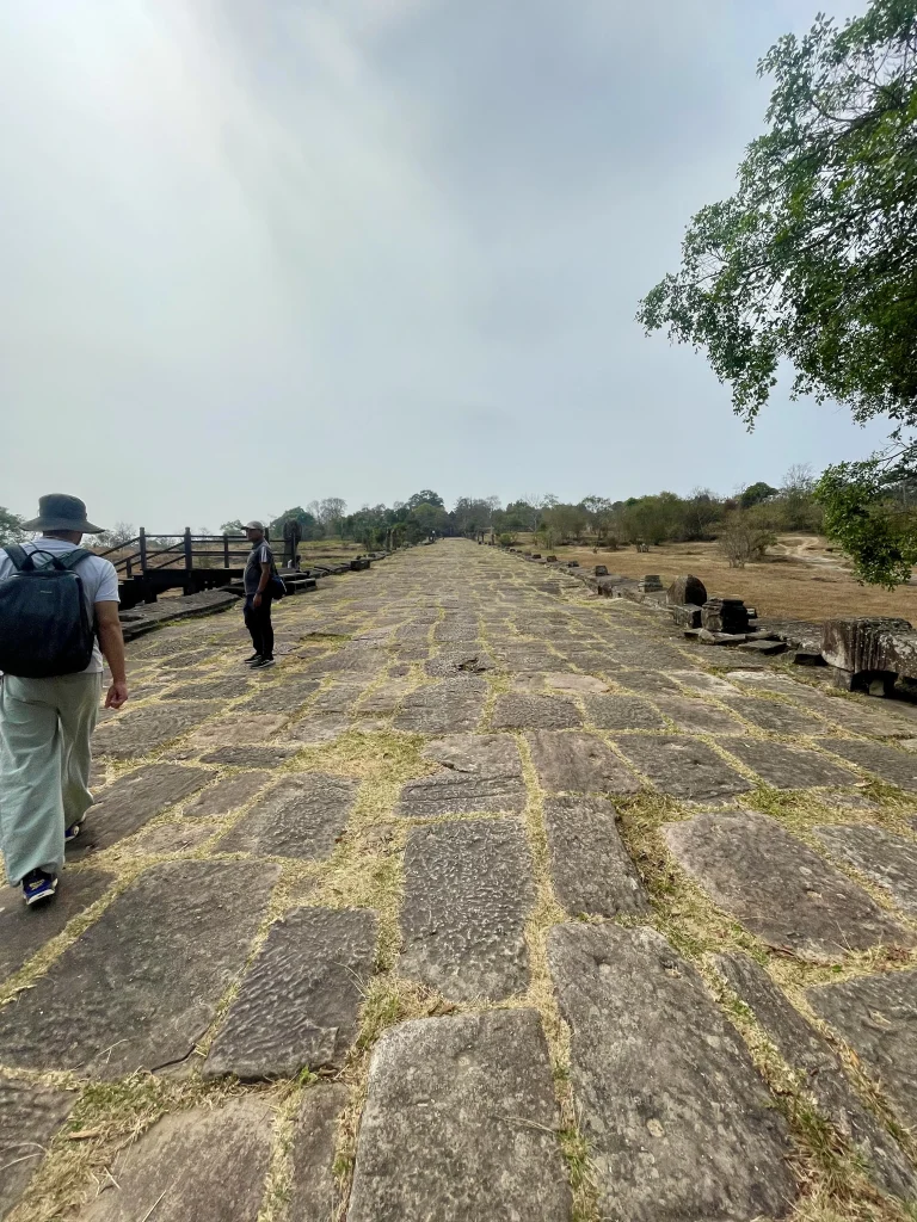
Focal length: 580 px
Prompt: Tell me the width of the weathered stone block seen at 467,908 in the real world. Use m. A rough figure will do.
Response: ~0.5 m

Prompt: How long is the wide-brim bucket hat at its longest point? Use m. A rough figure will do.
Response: ~0.4 m

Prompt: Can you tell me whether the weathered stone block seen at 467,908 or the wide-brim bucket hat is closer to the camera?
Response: the weathered stone block

